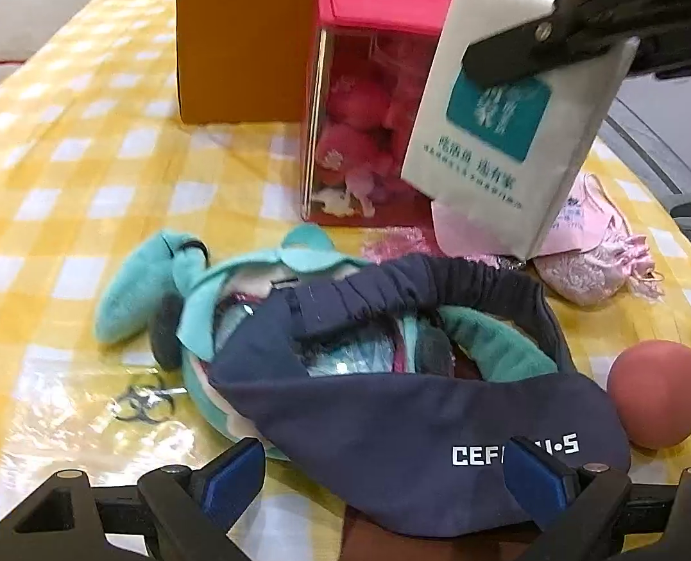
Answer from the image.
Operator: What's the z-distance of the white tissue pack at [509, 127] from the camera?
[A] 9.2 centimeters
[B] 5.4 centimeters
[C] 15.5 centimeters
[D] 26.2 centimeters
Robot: C
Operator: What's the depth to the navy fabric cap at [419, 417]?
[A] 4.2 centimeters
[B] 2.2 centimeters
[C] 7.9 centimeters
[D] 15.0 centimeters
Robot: D
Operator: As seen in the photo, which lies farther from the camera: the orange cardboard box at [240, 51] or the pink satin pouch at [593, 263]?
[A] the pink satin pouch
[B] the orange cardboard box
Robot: B
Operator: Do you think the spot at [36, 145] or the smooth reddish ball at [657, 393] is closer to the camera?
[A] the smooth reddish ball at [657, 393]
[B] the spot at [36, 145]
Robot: A
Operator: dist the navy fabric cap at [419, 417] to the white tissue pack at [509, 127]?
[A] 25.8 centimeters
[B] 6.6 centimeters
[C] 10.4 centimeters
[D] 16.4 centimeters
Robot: C
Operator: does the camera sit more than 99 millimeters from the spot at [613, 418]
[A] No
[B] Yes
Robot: B
